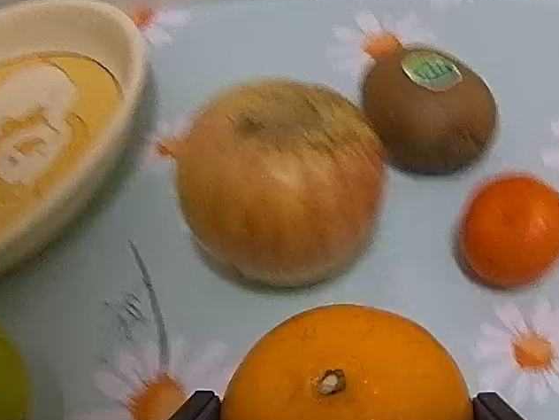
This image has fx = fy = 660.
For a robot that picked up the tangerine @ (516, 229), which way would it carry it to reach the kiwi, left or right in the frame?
Left
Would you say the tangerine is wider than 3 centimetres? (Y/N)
Y
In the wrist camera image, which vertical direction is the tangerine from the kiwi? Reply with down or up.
Down
